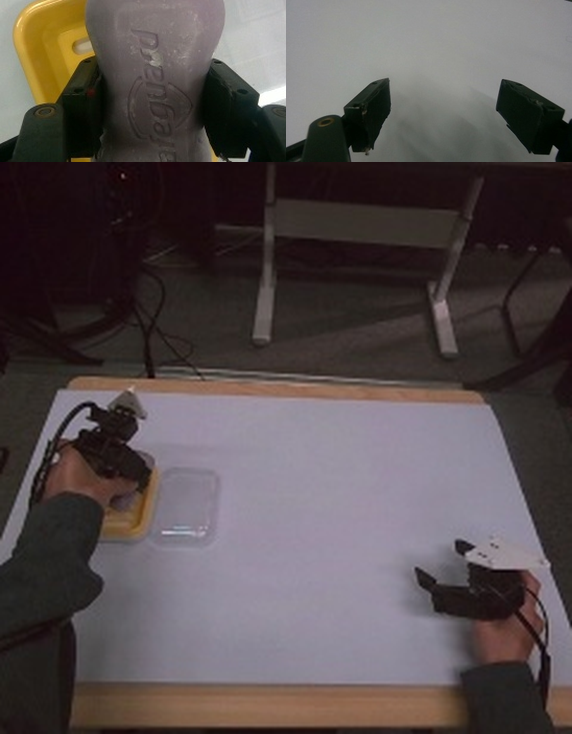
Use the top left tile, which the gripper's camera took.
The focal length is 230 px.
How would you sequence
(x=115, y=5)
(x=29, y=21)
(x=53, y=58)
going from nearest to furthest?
(x=115, y=5)
(x=29, y=21)
(x=53, y=58)

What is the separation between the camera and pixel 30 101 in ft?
0.531

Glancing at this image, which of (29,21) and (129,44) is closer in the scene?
(129,44)

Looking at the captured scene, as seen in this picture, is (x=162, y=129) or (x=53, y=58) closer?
(x=162, y=129)

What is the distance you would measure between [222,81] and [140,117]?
0.097 feet

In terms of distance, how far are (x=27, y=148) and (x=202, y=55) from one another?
0.057 metres

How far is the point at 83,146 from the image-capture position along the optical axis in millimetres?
73

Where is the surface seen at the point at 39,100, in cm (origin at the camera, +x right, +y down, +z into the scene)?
(-5.7, 1.1, 12.2)

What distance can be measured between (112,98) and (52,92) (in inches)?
2.82

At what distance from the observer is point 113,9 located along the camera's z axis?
0.068 meters

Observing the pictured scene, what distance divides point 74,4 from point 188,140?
9.5 centimetres

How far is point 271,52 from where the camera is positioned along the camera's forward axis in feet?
0.552

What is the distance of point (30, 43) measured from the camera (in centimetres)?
12.3

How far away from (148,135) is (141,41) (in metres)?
0.030

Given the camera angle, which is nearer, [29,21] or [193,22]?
[193,22]

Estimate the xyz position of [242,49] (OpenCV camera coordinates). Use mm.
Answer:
(72, -23, 166)

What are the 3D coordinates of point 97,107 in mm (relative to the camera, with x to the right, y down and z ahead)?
(-15, 9, 76)

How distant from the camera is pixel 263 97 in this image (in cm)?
17.3

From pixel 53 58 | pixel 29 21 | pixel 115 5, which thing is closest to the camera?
pixel 115 5

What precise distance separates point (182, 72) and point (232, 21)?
0.113m

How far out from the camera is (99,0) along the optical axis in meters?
0.070

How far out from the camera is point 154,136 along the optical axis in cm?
7.5

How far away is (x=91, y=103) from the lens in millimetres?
70
